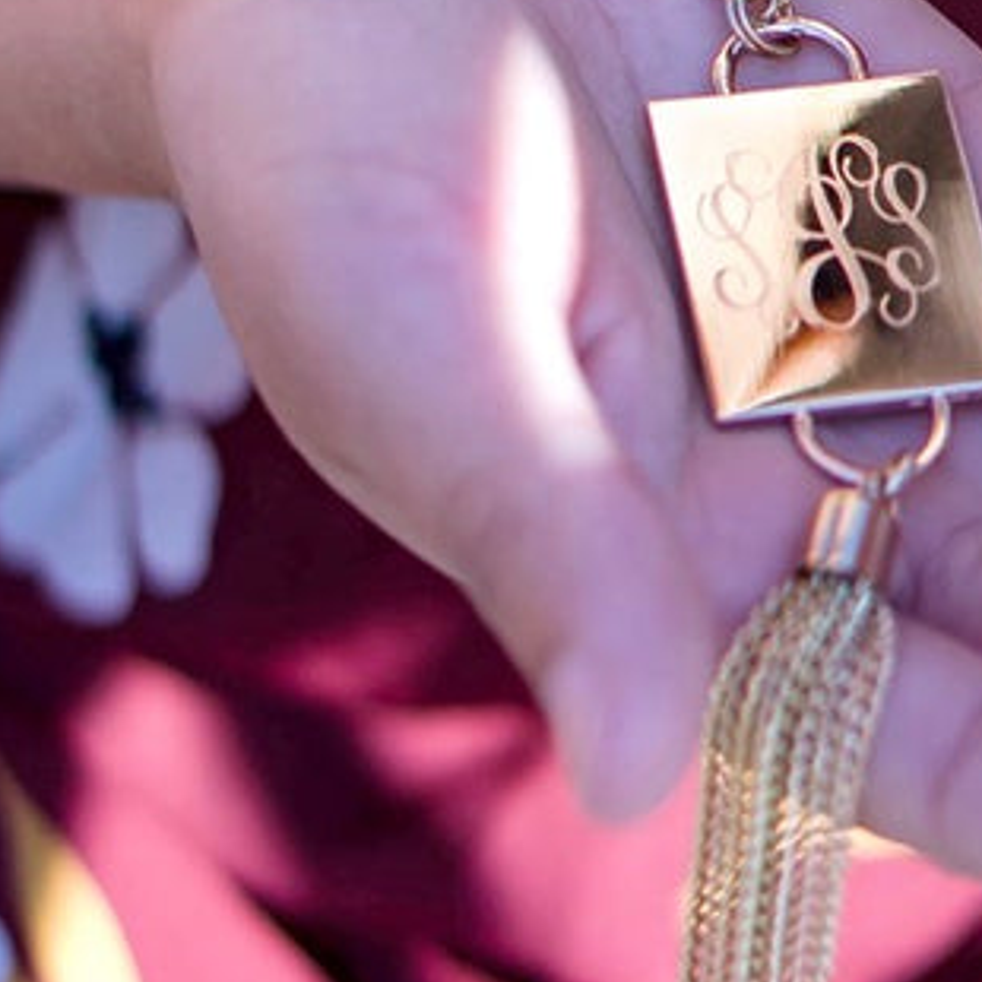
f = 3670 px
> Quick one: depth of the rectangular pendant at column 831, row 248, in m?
0.360 m.
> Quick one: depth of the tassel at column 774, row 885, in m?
0.324 m.
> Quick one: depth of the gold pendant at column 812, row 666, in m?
0.313 m.
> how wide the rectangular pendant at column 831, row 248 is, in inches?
1.3 in.
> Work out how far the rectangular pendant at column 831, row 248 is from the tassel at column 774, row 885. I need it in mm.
69 mm.
